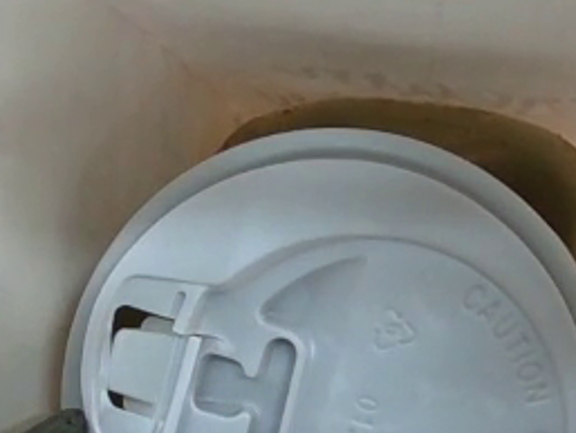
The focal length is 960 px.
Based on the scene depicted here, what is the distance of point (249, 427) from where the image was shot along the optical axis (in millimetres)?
143

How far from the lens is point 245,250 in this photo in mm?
142

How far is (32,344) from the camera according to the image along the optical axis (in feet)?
0.467

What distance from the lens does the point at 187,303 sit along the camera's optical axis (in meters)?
0.141

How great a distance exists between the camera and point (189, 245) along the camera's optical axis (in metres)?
0.142

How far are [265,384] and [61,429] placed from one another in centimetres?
3.0

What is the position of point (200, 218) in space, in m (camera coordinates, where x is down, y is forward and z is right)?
(0.001, 0.142, -0.012)

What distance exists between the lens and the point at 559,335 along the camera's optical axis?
0.138 m

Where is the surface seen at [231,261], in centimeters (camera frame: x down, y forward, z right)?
(0.7, 14.3, -0.8)

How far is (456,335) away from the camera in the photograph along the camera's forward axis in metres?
0.141

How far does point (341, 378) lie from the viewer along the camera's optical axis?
143mm

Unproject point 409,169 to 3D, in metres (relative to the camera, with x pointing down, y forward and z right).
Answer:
(-0.007, 0.142, 0.018)

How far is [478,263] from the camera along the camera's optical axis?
0.140 m
